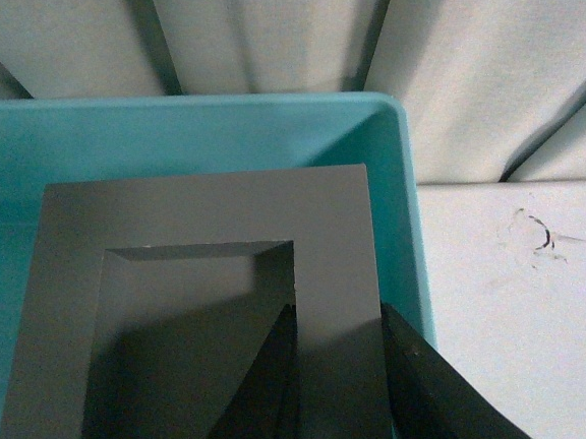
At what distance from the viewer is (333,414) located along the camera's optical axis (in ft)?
0.28

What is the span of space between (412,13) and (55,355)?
0.524 feet

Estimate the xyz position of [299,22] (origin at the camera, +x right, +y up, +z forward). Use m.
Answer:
(0.002, 0.076, 0.156)

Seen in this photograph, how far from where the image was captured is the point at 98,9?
0.497ft

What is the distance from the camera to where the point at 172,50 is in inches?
6.81

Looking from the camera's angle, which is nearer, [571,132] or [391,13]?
[391,13]

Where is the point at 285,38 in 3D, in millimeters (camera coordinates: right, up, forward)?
(-3, 73, 162)

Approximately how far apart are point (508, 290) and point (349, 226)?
0.18 metres

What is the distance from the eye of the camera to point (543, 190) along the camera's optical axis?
25.9 cm

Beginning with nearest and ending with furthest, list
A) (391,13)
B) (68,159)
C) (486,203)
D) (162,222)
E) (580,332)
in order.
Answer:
(162,222) < (391,13) < (68,159) < (580,332) < (486,203)

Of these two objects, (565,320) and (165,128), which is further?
(565,320)

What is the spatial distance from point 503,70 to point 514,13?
3.2 cm

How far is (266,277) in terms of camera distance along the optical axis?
0.359 ft

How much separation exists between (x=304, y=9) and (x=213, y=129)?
0.206 feet

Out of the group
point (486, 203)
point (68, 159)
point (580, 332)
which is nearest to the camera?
point (68, 159)

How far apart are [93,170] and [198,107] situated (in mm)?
78

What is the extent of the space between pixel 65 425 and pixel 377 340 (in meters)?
0.07

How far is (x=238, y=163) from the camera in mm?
200

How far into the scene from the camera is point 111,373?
3.96 inches

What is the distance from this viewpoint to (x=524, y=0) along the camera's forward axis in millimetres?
152

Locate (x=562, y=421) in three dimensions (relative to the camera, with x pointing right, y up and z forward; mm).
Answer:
(133, -100, 200)

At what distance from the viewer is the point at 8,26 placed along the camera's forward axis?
14.9 cm
